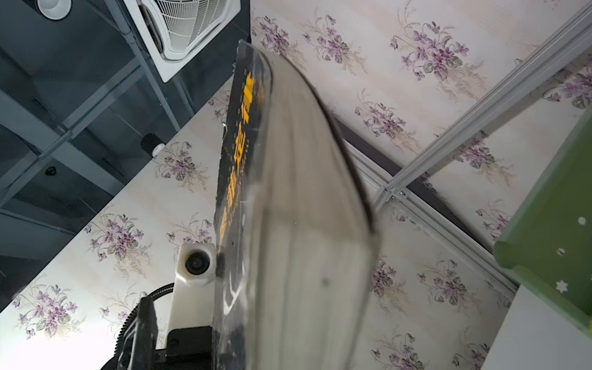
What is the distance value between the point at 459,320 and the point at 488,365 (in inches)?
4.57

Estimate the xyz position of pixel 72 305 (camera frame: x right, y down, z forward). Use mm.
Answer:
(-531, 267, 688)

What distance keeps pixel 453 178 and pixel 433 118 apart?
17.0 cm

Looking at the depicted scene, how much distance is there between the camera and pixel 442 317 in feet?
2.57

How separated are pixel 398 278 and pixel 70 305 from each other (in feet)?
2.66

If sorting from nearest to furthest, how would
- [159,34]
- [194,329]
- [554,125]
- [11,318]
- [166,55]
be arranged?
[194,329] → [554,125] → [11,318] → [159,34] → [166,55]

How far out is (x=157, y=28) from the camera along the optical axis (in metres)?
2.07

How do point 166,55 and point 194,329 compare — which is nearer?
point 194,329

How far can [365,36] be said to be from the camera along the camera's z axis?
2.113 feet

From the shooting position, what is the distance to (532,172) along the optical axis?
60.3 centimetres

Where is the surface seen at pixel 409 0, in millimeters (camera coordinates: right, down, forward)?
(192, -292, 532)

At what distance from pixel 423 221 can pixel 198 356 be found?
2.468 feet

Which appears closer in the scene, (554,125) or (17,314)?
(554,125)

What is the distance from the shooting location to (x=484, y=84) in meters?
0.55

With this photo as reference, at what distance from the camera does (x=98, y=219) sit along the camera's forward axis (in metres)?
0.75

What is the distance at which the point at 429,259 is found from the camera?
0.82 meters

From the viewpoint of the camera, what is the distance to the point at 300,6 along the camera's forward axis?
0.70m

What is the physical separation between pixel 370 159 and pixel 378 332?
0.42 metres

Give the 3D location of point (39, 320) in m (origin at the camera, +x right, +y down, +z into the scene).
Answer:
(-0.596, 0.295, 0.668)

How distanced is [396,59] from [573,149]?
434mm

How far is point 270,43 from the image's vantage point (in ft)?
2.82

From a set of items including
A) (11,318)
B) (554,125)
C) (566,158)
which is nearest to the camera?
(566,158)

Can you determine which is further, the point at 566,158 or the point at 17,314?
the point at 17,314
